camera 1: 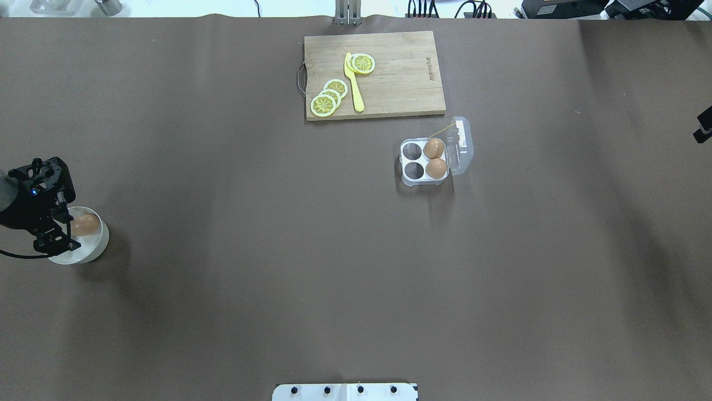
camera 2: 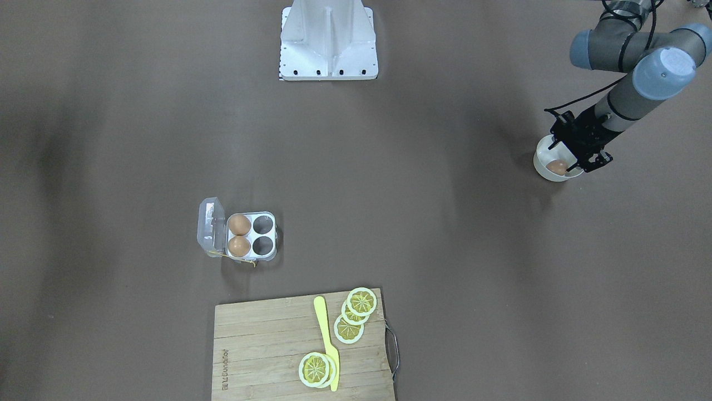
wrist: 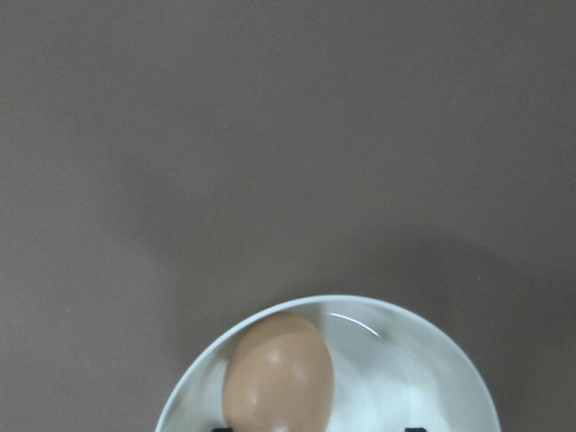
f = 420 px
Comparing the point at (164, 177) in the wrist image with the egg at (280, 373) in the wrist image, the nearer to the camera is the egg at (280, 373) in the wrist image.
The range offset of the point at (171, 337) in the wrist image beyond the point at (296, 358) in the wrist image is 3 cm.
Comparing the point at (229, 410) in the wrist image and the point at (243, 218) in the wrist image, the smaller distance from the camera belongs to the point at (229, 410) in the wrist image.
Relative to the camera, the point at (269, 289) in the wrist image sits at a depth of 18 cm.
